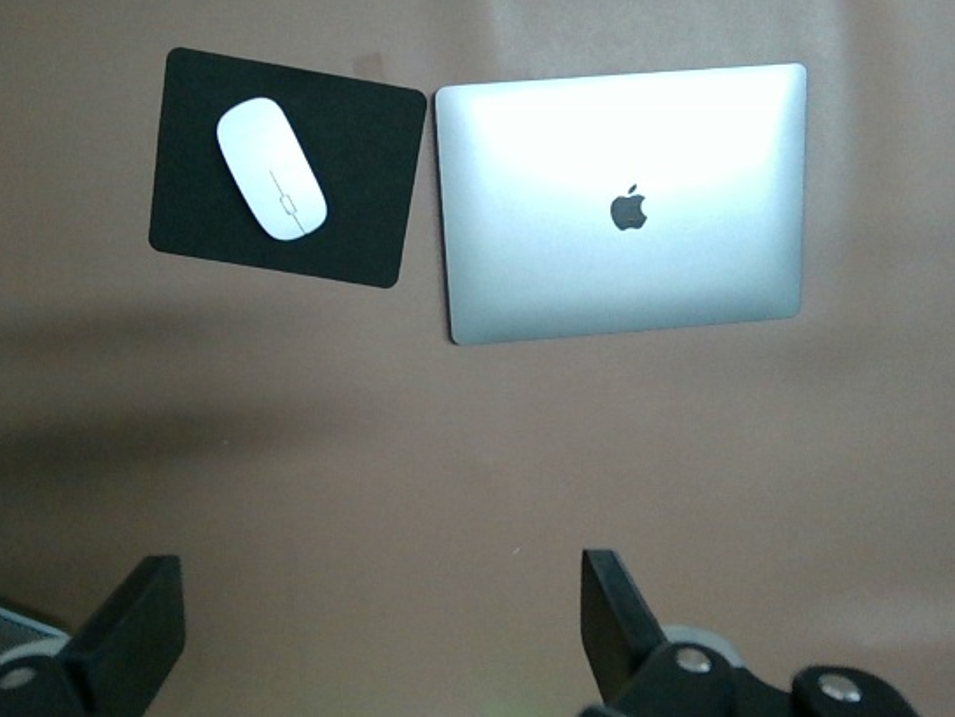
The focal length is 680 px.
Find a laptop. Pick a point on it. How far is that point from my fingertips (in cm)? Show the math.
Where the fingertips would meet: pixel (386, 568), depth ~ 16.4 cm
Laptop: pixel (616, 203), depth ~ 55.6 cm
Ahead = object depth - fingertip depth = 55.6 - 16.4 = 39.2 cm
Right of the fingertips ~ 16.5 cm
Down from the fingertips ~ -15.1 cm
Distance = sqrt(ahead**2 + right**2 + down**2) = sqrt(39.2**2 + 16.5**2 + (-15.1)**2) = 45.1 cm
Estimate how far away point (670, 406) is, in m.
0.597
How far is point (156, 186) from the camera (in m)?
0.542
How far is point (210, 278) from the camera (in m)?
0.559
